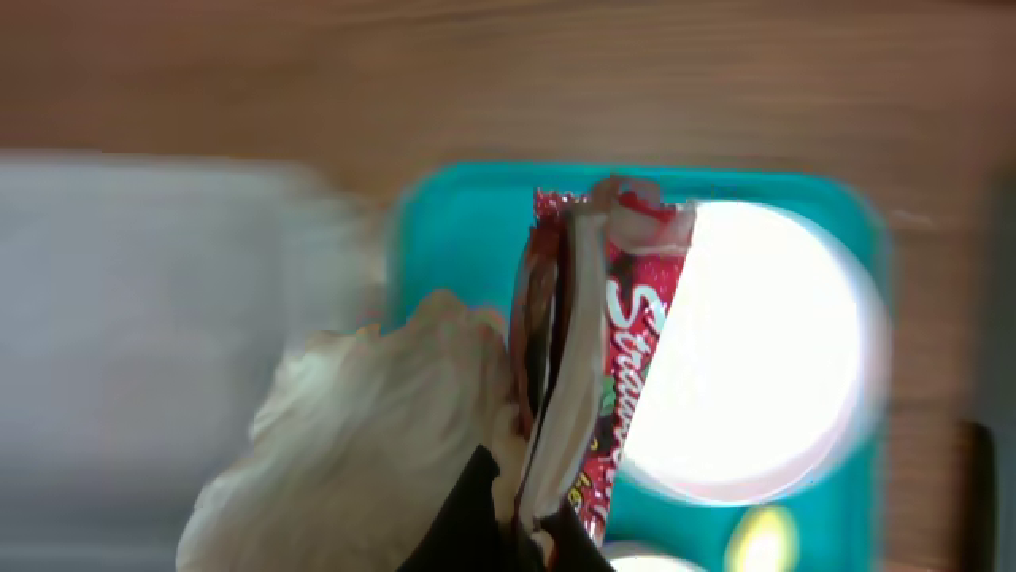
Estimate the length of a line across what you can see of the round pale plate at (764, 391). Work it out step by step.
Actual size ≈ 18.7 cm
Opposite edges: (728, 503), (815, 226)
Size in pixels = √((815 - 728)² + (503 - 226)²) = 290 px
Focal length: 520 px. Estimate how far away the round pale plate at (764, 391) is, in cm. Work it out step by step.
Depth = focal length · actual size / size in pixels = 520 · 18.7 / 290 = 33.5 cm
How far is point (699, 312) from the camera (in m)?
0.334
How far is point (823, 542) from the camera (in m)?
0.332
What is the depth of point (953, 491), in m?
0.336
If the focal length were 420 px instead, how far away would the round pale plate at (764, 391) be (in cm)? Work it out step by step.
Depth = focal length · actual size / size in pixels = 420 · 18.7 / 290 = 27.1 cm
